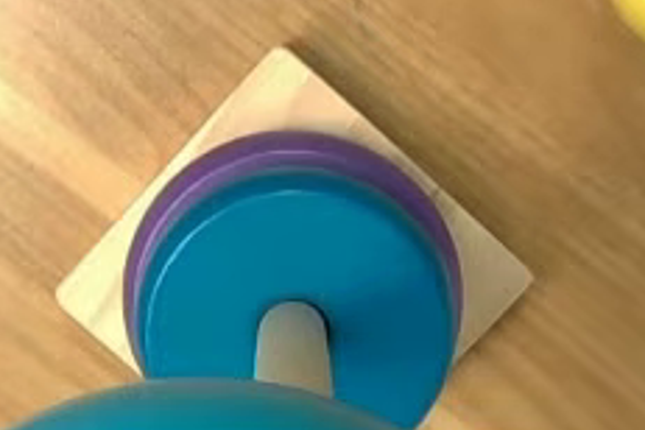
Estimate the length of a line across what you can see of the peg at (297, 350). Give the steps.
Real span ≈ 1.3 cm
Edges: (258, 350), (328, 350)
Span in the image = 328 - 258 = 70 px
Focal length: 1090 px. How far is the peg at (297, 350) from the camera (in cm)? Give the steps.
Distance = focal length · real span / span in the image = 1090 · 1.3 / 70 = 20.2 cm
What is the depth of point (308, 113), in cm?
25.6
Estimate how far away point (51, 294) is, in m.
0.288
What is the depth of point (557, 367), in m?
0.284
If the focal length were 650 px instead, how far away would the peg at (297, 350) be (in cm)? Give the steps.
Distance = focal length · real span / span in the image = 650 · 1.3 / 70 = 12.1 cm
